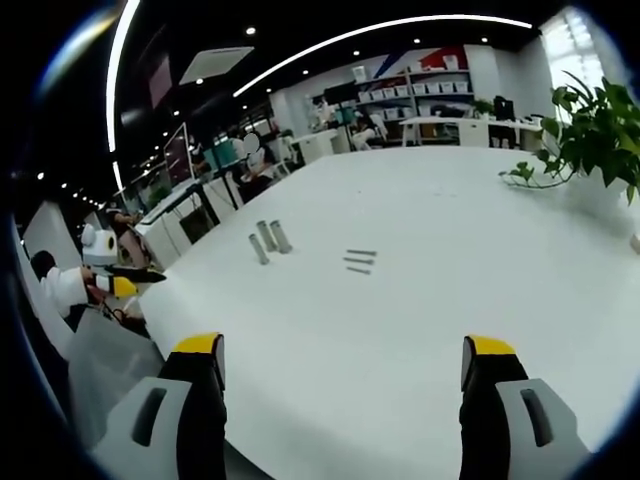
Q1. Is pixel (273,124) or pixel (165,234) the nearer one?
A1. Pixel (165,234)

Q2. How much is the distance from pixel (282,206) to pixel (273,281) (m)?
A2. 0.4 meters

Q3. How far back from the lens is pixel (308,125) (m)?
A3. 5.0 meters

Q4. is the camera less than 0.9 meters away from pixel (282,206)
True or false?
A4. True

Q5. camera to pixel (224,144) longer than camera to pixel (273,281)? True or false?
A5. True

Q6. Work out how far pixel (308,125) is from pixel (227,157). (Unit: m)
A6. 4.0 meters

